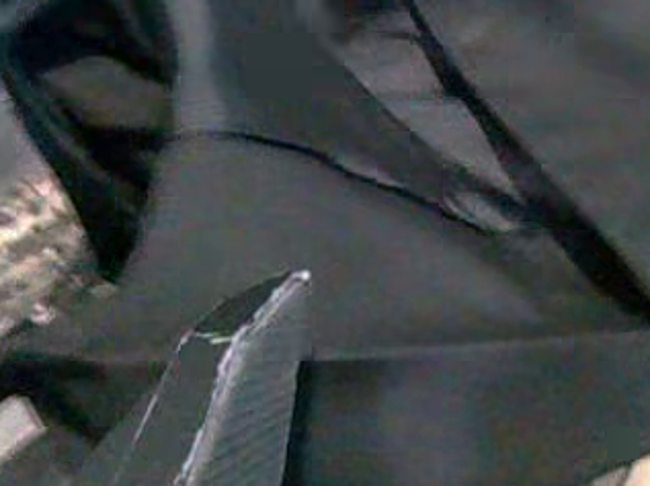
Question: Locate the garment with one point. Don't guess: give "none" if it isn't shown.
Answer: 610,115

Question: does the camera sit more than 0.13m from the surface at 265,446
Answer: No.

